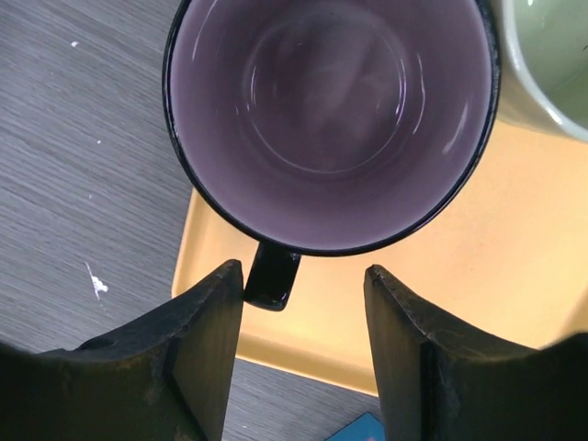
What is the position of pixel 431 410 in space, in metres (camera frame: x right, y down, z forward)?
(0.023, 0.032, 0.066)

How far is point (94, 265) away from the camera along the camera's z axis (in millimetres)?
229

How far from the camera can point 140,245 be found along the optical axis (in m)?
0.223

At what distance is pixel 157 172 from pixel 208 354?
13.5 cm

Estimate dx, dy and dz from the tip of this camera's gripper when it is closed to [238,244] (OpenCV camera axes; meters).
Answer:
(-0.033, -0.007, 0.066)

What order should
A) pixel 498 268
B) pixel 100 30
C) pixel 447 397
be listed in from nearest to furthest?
pixel 447 397 → pixel 100 30 → pixel 498 268

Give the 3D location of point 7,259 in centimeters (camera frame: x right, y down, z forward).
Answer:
(-16.3, 2.2, 23.2)

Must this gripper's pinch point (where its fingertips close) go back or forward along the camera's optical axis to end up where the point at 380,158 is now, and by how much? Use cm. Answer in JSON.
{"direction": "forward", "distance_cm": 3.4}

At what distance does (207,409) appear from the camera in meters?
0.095

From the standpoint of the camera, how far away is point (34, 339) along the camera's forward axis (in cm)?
24.9

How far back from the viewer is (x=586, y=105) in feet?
0.512

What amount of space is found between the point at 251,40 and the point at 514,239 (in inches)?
6.38

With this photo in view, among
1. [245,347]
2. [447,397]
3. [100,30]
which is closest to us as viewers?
[447,397]

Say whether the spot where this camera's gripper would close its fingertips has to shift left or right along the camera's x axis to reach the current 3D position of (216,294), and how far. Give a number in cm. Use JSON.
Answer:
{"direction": "left", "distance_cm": 2.5}

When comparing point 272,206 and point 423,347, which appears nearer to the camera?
point 423,347

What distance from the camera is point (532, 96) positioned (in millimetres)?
99

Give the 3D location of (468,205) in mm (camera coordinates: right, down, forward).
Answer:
(89, -8, 199)

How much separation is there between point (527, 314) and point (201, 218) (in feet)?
0.618

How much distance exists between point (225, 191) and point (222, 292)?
1.20 inches

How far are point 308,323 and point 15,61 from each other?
199 mm

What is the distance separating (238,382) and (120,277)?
3.77 inches

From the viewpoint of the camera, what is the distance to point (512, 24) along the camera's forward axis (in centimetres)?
9.5

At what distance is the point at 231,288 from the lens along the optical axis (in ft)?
0.417

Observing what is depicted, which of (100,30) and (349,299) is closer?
(100,30)

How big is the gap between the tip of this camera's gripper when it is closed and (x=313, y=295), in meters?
0.077

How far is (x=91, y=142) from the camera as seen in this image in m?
0.206
